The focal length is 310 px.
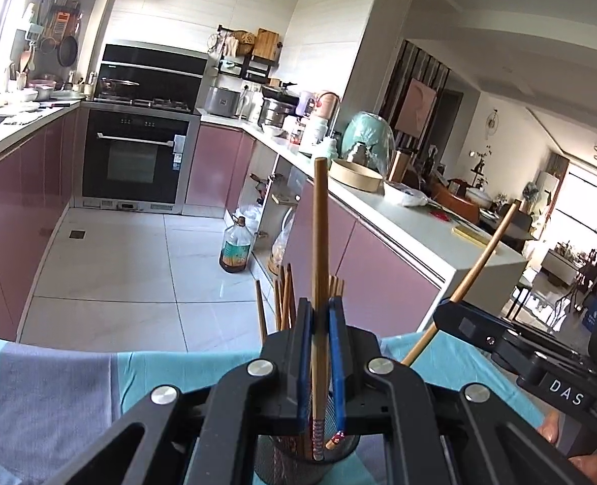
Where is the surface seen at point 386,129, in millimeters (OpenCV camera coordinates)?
(483, -623, 1606)

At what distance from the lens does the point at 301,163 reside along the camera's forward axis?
1.381 m

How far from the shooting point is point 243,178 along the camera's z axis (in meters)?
2.181

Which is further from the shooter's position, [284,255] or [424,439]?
[284,255]

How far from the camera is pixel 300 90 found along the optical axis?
1.904 m

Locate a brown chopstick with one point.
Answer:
(319, 243)

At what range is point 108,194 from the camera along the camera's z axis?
1.951 meters

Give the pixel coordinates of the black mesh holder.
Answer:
(296, 470)

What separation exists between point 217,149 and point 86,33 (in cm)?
153.1

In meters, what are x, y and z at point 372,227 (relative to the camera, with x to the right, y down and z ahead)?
(0.236, -0.048, 0.985)

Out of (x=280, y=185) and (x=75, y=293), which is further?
(x=280, y=185)

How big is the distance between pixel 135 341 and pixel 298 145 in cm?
137.6

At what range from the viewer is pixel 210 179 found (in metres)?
2.259

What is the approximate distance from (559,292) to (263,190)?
4.278 meters

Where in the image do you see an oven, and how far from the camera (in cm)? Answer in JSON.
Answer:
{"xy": [134, 162], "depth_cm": 193.0}

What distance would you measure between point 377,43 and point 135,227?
1956mm

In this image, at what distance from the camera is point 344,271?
3.625ft

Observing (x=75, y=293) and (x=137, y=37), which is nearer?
(x=75, y=293)

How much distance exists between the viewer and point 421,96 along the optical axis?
3308mm

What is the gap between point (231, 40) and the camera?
2.152 m
